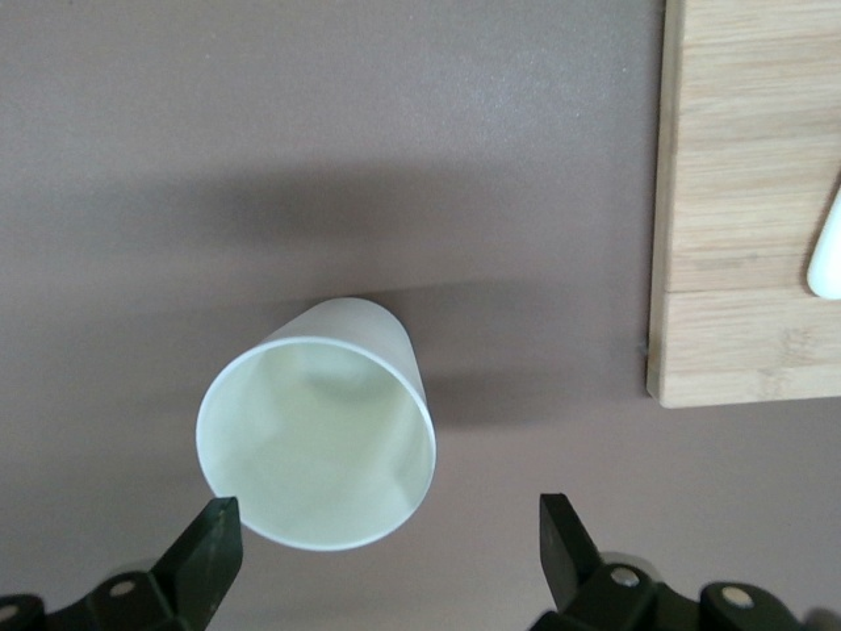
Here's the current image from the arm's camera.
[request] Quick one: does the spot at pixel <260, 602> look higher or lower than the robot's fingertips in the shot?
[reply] In the shot, the spot at pixel <260, 602> appears lower than the robot's fingertips.
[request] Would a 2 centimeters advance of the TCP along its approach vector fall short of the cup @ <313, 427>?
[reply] yes
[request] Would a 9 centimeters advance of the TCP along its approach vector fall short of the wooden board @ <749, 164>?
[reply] no
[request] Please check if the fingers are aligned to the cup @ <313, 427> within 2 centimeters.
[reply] no
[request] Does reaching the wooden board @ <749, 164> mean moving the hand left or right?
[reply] From what I can see, right.
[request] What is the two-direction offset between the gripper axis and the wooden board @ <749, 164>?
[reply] Shift 13.8 centimeters to the right and 11.5 centimeters up.
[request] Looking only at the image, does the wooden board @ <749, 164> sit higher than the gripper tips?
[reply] Yes.
